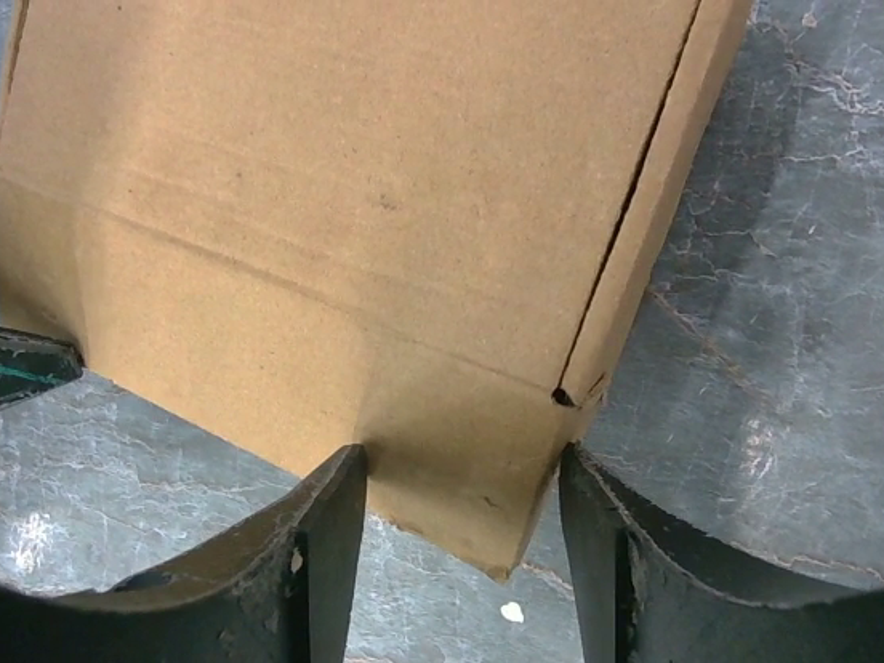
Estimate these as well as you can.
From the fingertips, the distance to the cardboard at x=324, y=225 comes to 6.3 cm.
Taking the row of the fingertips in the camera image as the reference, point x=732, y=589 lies below it.
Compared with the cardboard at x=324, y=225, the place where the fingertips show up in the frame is lower.
